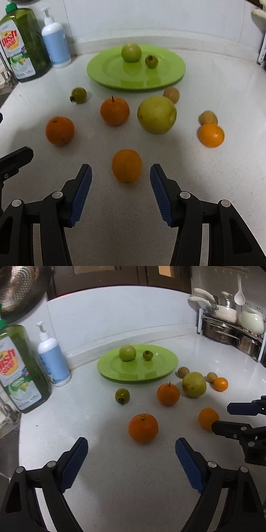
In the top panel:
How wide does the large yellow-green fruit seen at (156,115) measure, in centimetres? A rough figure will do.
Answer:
5 cm
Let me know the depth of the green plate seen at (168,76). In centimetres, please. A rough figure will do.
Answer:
27 cm
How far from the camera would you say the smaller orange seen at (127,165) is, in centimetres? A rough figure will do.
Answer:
14 cm
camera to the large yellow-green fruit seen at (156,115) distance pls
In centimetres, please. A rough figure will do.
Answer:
17 cm
